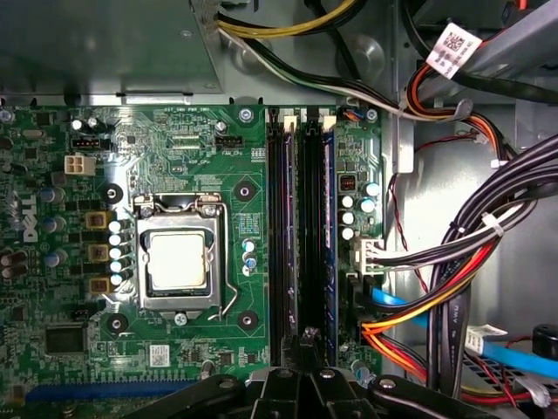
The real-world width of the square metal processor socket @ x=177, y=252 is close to 3 cm.
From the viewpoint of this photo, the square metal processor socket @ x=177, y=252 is 19 cm away.
